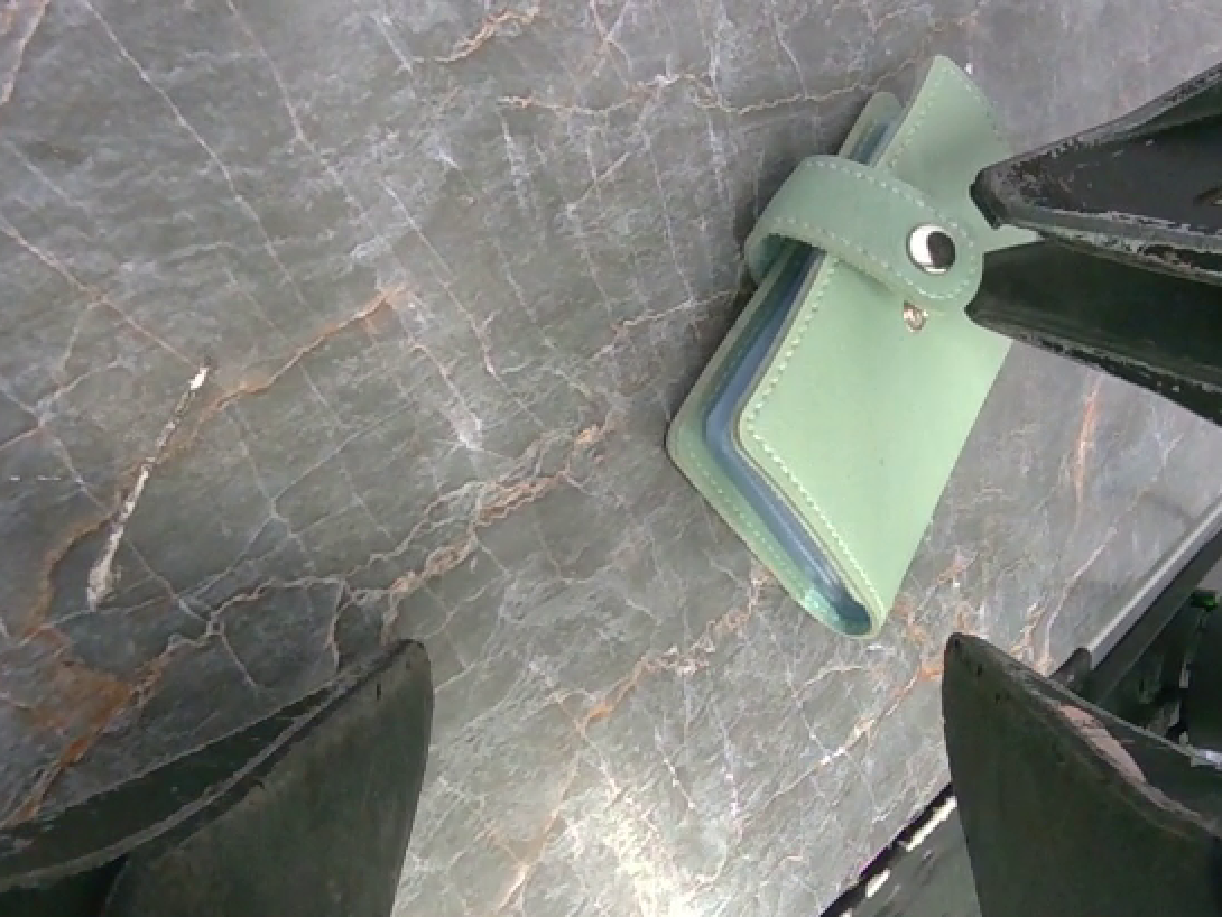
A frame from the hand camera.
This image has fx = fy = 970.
### I'd like the real length of the card holder, please. A rough figure will do.
approx. 5 in

### How far away from the viewer does the metal snap at [933, 247] sit? A rough figure will do.
approx. 7 in

